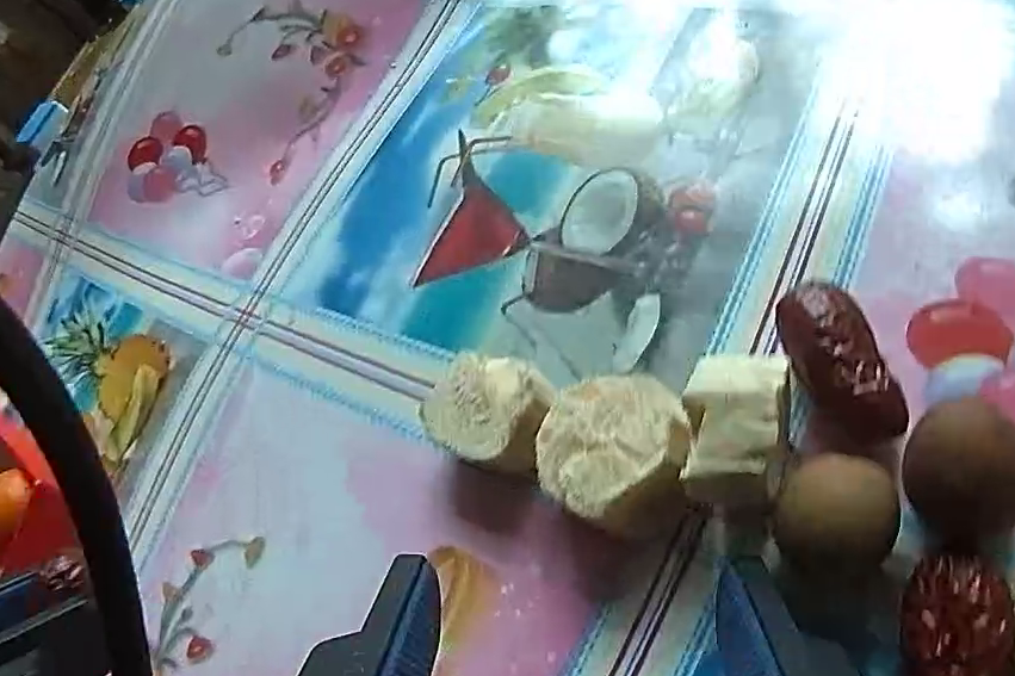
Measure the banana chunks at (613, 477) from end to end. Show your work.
Physical span ≈ 2.8 cm
Endpoints: (613, 376), (613, 534)
Span in pixels = 534 - 376 = 158 px
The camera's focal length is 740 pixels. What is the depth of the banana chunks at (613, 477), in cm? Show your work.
Depth = focal length × physical span / span in pixels = 740 × 2.8 / 158 = 13.1 cm
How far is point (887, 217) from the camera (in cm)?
14.4
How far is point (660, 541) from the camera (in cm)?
13.5
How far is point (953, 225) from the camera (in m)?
0.137
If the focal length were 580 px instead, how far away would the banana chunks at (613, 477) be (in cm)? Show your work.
Depth = focal length × physical span / span in pixels = 580 × 2.8 / 158 = 10.3 cm
